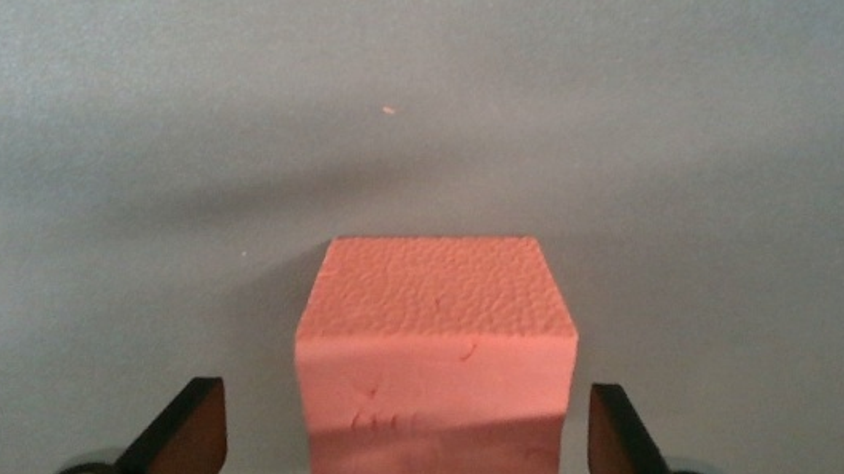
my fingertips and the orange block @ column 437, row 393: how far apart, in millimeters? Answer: Straight-line range from the fingertips to the orange block @ column 437, row 393: 40 mm.
